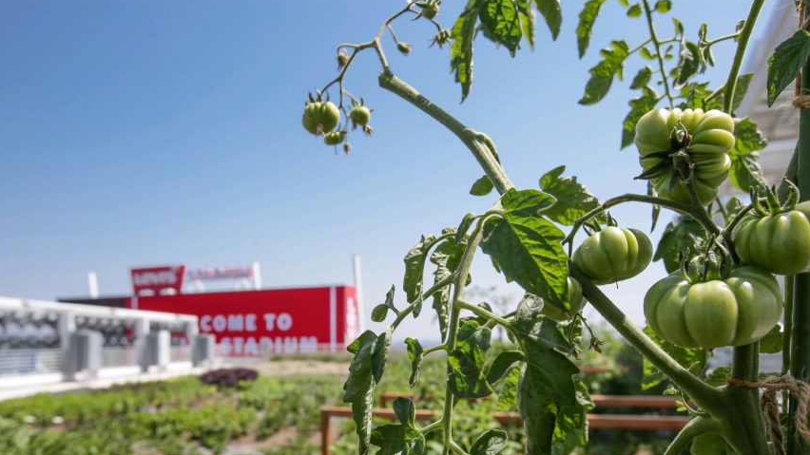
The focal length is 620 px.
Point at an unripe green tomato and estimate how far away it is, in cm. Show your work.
Pixel: (715, 309)
Endpoints: (645, 315), (781, 302)
Size in pixels = √((781 − 645)² + (315 − 302)²) = 137 px
Physical size ≈ 7.1 cm
Distance = focal length × physical size ÷ size in pixels = 620 × 7.1 ÷ 137 = 32.1 cm
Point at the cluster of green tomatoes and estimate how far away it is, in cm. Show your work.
Pixel: (722, 271)
Endpoints: (636, 144), (781, 302)
Size in pixels = √((781 − 636)² + (302 − 144)²) = 214 px
Physical size ≈ 11.6 cm
Distance = focal length × physical size ÷ size in pixels = 620 × 11.6 ÷ 214 = 33.6 cm
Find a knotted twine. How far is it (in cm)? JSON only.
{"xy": [780, 453], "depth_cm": 35.8}
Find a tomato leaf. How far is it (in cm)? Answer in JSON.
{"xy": [549, 388], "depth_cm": 32.8}
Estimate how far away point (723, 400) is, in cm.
35.4
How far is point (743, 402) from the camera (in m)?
0.351
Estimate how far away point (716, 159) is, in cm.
34.9
